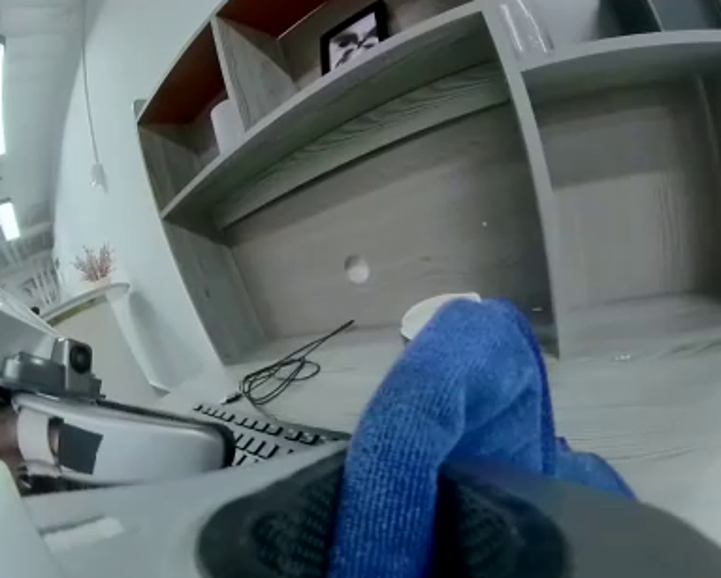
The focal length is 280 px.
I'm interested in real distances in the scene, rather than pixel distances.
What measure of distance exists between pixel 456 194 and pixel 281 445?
1.201 feet

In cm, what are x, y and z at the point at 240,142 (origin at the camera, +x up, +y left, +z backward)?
(19.5, 16.3, -34.8)

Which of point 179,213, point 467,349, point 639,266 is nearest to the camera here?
point 467,349

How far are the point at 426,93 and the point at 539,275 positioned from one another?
28.7 cm

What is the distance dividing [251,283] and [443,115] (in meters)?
0.53

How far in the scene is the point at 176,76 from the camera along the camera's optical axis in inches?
15.81

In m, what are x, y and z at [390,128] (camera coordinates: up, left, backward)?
(0.223, -0.038, -0.365)

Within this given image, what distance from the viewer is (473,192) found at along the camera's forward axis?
35.8 cm

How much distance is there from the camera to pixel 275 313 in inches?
25.39

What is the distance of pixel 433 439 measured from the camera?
7.5 cm

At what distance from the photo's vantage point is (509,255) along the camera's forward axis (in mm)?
359

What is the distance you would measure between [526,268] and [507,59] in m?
0.26

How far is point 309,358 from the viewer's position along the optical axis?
47.3 centimetres

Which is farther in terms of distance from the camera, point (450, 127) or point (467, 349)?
point (450, 127)

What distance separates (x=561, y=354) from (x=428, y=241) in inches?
9.68

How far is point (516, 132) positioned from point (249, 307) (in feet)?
2.07

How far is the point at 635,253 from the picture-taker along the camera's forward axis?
27.0 cm

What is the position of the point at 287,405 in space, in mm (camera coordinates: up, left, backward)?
(-149, 97, -347)

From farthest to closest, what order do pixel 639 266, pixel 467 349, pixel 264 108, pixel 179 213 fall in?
pixel 179 213, pixel 264 108, pixel 639 266, pixel 467 349

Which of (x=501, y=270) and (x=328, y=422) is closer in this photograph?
(x=328, y=422)

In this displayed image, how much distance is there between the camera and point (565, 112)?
0.870 feet

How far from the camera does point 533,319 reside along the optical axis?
1.121ft

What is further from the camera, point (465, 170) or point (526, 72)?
point (465, 170)
